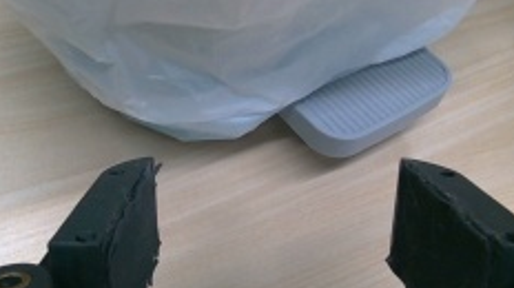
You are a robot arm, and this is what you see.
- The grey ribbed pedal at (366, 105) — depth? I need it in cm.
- 17 cm
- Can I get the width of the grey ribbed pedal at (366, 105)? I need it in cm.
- 3 cm
